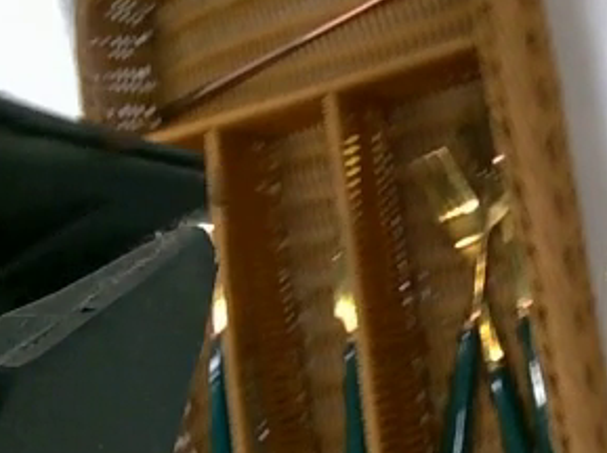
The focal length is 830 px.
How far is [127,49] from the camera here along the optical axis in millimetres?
546

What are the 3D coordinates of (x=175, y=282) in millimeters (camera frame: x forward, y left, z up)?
(135, 19, -8)

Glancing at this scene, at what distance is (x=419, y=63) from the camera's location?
37.6 cm

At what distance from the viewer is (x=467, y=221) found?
0.411 meters

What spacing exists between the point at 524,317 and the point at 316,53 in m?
0.196

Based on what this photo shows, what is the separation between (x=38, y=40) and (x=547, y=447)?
48.9 centimetres

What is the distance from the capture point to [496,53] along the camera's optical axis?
344 millimetres

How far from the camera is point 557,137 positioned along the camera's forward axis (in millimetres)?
375

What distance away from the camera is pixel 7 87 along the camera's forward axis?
0.687 m

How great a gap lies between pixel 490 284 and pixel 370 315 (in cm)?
6.1

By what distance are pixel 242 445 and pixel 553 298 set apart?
192 millimetres

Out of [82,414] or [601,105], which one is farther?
[601,105]

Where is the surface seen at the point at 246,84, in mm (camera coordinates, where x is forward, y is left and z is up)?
(514, 34, 87)

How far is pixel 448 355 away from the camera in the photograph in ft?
1.382

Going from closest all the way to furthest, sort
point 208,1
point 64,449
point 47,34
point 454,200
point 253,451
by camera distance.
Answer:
point 64,449 < point 454,200 < point 253,451 < point 208,1 < point 47,34

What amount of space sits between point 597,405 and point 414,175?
5.81 inches

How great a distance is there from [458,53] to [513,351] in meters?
0.148

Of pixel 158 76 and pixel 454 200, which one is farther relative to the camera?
pixel 158 76

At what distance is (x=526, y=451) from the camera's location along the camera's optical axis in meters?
0.388

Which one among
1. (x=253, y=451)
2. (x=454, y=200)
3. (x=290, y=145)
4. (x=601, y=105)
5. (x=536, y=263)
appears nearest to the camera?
(x=536, y=263)

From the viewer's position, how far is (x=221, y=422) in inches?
19.94

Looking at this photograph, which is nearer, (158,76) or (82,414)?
(82,414)

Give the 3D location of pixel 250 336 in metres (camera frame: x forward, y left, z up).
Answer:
(0.461, 0.026, -0.058)
